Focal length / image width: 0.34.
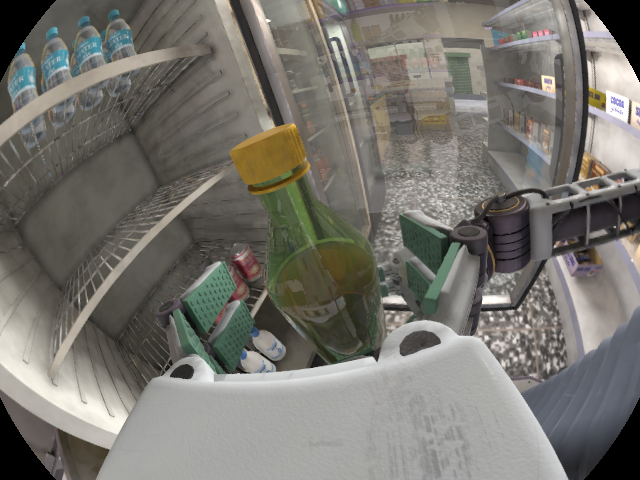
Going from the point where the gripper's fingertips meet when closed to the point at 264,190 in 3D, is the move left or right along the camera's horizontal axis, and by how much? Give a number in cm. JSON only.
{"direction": "left", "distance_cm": 2.2}

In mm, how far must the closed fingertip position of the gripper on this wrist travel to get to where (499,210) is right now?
199

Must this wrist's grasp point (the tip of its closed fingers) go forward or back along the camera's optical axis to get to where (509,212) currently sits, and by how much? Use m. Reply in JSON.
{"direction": "forward", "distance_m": 0.028}

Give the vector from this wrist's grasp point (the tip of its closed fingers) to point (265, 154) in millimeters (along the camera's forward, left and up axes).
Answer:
(-53, 20, 55)

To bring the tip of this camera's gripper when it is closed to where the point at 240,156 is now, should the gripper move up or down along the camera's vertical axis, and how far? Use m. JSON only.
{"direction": "up", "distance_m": 0.055}

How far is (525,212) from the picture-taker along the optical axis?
146mm

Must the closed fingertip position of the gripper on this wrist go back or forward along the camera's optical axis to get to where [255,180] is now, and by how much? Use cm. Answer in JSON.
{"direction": "back", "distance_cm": 4.6}

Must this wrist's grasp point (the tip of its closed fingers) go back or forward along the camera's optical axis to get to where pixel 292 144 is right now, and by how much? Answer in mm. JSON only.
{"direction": "back", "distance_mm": 49}

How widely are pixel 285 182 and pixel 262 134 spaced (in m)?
0.027

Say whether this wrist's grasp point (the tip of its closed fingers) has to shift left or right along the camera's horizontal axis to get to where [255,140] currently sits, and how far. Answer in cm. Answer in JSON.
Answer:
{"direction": "left", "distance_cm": 2.5}

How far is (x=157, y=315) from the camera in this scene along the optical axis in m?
0.074

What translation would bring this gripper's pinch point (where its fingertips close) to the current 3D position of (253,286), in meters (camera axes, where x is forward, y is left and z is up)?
(0.916, 0.338, -0.214)

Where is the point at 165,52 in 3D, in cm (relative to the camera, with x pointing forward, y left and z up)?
(22.2, 29.8, 36.2)

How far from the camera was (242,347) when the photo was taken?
0.378 feet

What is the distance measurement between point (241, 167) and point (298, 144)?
0.98 inches

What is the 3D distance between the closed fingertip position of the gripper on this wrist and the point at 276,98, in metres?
0.410

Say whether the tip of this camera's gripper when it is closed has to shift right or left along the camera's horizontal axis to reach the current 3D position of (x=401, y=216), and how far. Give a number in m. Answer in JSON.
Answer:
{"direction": "right", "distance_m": 0.046}

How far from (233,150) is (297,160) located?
27mm

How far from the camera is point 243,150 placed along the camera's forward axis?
73mm

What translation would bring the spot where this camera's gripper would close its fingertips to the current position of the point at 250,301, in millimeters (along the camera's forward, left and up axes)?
(842, 333, -273)
